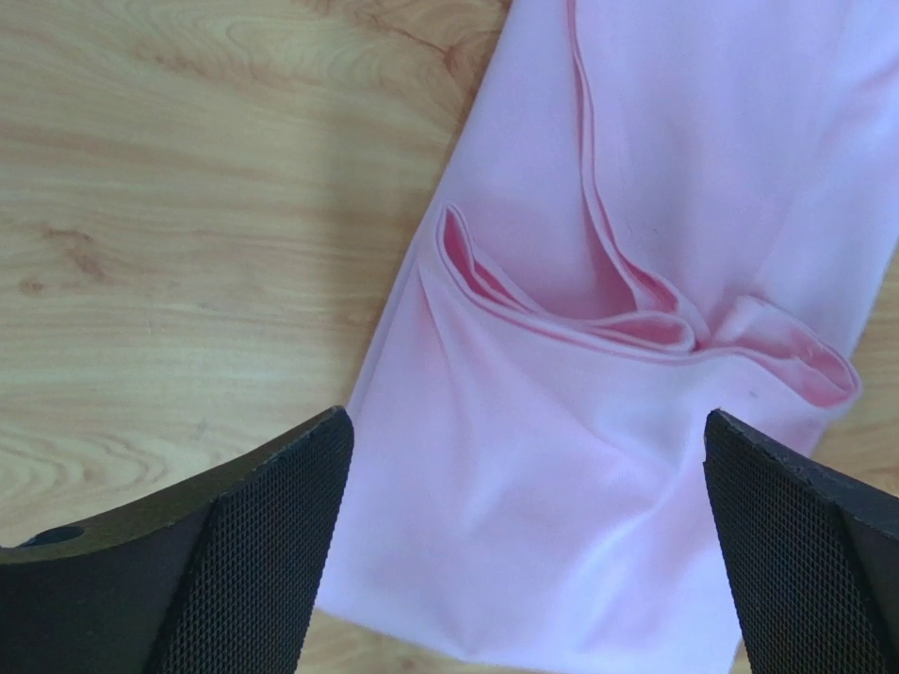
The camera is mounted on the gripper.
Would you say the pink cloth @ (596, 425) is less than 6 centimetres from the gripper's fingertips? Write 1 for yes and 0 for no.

0

